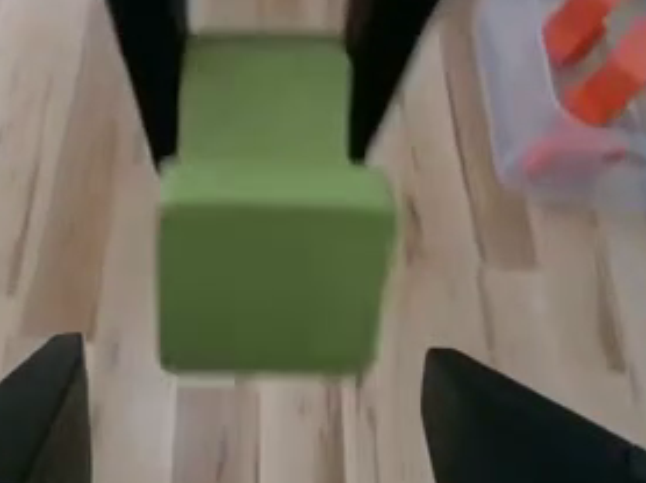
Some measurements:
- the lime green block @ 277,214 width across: 2.8 cm
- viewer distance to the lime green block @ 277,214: 9.0 cm
